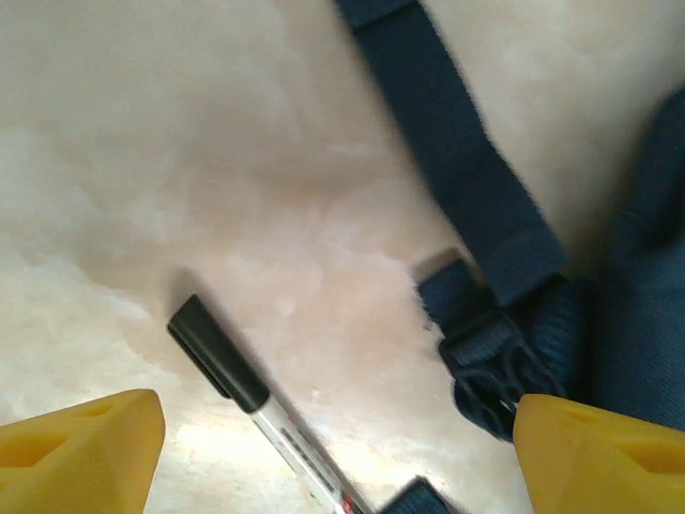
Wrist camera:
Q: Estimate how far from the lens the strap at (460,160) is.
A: 13.4 cm.
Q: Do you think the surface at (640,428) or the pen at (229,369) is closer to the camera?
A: The surface at (640,428).
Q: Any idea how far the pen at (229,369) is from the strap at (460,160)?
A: 9.8 cm.
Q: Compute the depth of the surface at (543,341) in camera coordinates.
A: 13.3 cm.
